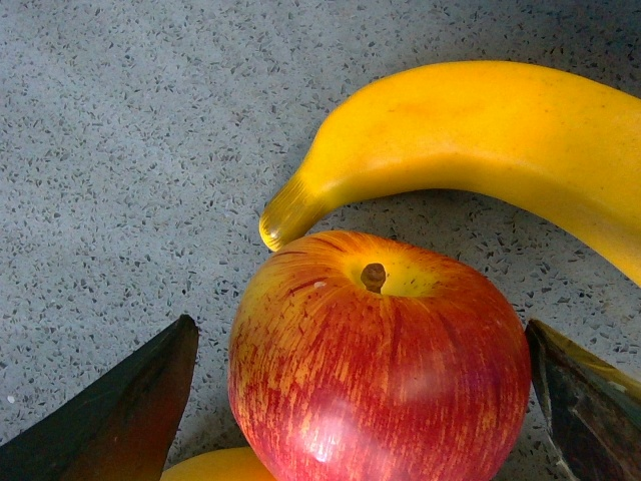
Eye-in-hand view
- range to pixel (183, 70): 0.19 m
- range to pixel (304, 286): 0.09 m
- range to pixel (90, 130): 0.20 m
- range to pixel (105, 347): 0.17 m
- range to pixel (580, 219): 0.12 m
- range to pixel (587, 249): 0.14 m
